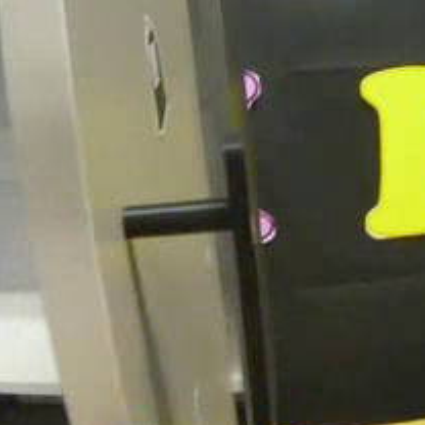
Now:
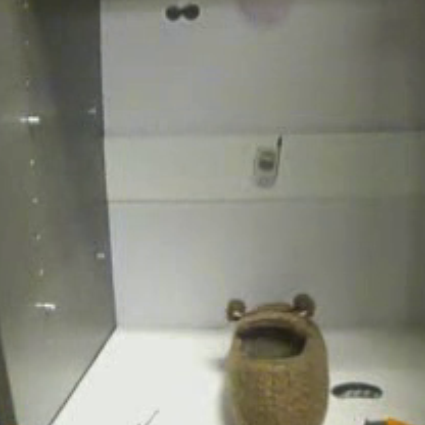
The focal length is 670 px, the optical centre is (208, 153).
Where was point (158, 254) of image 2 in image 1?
[8, 224]
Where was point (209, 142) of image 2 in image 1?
hidden
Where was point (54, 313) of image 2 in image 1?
out of view
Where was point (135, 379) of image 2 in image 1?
out of view
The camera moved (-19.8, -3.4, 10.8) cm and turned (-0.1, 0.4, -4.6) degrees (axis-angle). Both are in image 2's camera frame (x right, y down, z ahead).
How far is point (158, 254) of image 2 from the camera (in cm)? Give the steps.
In image 1: (8, 224)
Lens distortion: too large to triangulate
Depth ~ 70.3 cm
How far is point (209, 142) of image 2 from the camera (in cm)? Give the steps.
In image 1: hidden, so can't triangulate
Depth ~ 68.3 cm
